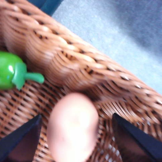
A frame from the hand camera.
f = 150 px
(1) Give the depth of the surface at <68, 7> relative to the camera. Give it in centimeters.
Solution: 16.2
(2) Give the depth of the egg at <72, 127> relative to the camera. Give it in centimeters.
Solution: 11.6
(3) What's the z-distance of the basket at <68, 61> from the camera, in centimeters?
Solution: 11.1
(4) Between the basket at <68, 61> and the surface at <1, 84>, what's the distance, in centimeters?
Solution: 5.4
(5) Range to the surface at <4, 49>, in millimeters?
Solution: 142
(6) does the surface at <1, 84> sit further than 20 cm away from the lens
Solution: No.
